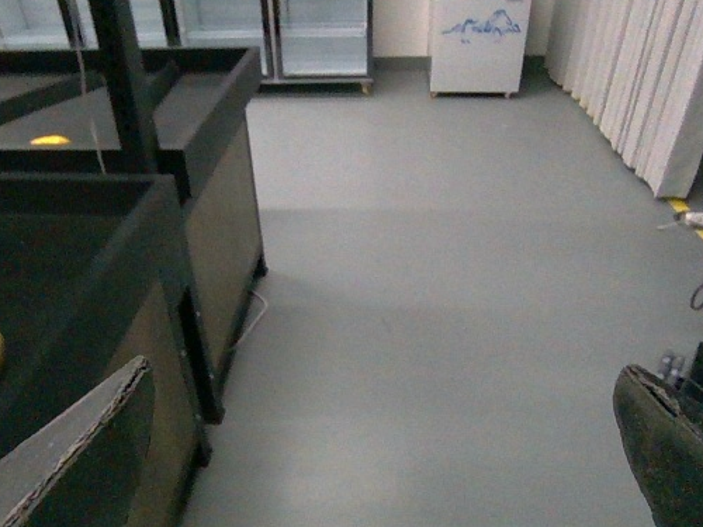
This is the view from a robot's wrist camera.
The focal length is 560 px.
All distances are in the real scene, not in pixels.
1. Distance from point (62, 427) to point (641, 409)? A rough figure will do.
9cm.
2. Tell me how far into the scene point (641, 409) sits, measured from the camera. A rough figure will do.
9cm.
3. Depth check: is point (620, 398) in front of point (94, 432) from the camera's point of view?
No.
4. Let me know the depth of point (700, 475). A rough figure will do.
8cm.
